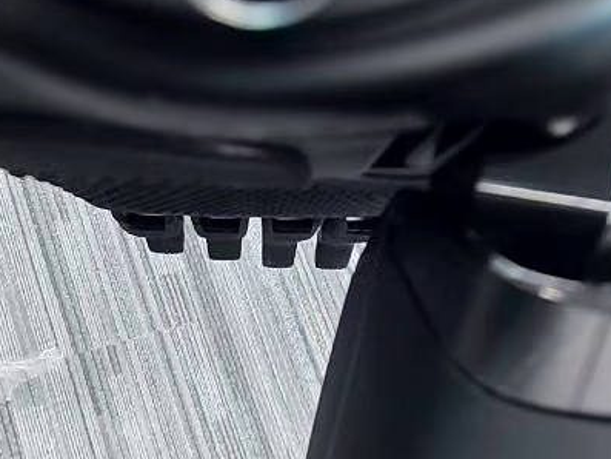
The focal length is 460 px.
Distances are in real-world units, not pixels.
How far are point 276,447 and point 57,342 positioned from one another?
0.34 metres

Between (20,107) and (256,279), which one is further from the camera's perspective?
(256,279)

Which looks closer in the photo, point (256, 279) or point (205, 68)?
point (205, 68)

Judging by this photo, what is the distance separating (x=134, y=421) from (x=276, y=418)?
0.674 feet

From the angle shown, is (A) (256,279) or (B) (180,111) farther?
(A) (256,279)

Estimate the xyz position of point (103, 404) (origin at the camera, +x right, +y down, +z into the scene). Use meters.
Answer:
(-0.258, 0.222, 0.540)

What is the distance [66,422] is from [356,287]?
1.930ft

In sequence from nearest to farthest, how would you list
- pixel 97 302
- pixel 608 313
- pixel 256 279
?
pixel 608 313, pixel 97 302, pixel 256 279

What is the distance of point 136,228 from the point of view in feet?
0.40

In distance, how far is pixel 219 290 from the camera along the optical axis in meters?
0.68

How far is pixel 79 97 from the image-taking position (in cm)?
4.5

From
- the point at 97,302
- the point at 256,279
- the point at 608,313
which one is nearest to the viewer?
the point at 608,313

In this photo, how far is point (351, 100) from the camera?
4.5cm

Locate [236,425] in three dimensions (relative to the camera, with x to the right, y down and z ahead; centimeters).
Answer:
(-9.8, 27.8, 61.4)

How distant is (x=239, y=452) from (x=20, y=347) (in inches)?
12.59

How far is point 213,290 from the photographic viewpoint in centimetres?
67.4

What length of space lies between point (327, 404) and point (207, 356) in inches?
23.96

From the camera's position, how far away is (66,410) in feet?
1.70

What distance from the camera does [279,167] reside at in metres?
0.05

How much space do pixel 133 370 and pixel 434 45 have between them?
0.62 meters

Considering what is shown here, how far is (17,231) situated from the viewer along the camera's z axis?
0.57 metres

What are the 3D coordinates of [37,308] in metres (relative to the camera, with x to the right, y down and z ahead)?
(-0.342, 0.100, 0.545)

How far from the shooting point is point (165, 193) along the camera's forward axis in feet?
0.22
